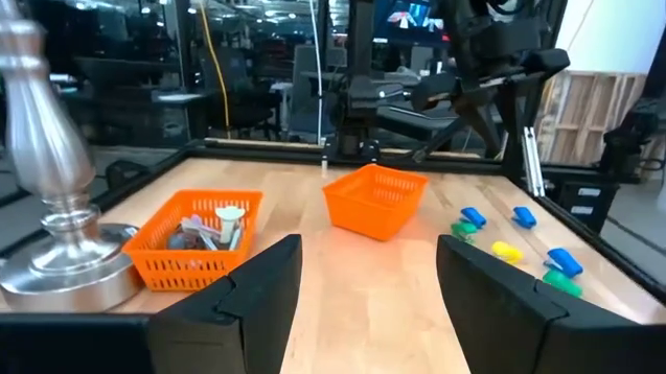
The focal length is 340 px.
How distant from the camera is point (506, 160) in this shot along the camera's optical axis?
0.766 meters

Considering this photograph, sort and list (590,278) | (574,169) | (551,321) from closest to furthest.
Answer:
(551,321)
(590,278)
(574,169)

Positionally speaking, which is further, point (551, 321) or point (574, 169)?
point (574, 169)

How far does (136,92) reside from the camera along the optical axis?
7.044 feet

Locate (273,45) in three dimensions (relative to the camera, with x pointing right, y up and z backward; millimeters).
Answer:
(-533, 1267, -3041)

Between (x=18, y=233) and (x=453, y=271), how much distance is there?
8.737ft

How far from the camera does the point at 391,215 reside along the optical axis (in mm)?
451

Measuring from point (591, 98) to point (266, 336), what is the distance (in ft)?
13.239

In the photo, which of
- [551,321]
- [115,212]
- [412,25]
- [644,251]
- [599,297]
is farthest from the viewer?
[644,251]

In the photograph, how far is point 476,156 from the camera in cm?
84.9

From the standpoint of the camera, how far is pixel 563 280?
0.375m

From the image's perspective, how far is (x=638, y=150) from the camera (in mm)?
725

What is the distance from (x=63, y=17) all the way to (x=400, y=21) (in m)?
2.725

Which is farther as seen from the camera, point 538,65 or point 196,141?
point 196,141

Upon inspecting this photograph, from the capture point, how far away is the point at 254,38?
300.8 cm

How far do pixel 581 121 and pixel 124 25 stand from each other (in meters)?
4.281

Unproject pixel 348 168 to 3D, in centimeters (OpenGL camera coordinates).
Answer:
(3.5, 4.0, -75.9)

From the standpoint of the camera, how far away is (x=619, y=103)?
313.7cm

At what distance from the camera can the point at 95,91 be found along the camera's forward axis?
2.194 meters

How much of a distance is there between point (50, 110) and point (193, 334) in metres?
0.349

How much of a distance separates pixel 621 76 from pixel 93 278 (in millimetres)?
4102

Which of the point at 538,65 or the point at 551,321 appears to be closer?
the point at 551,321

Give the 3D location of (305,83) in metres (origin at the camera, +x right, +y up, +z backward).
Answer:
(-0.192, 0.736, -2.407)
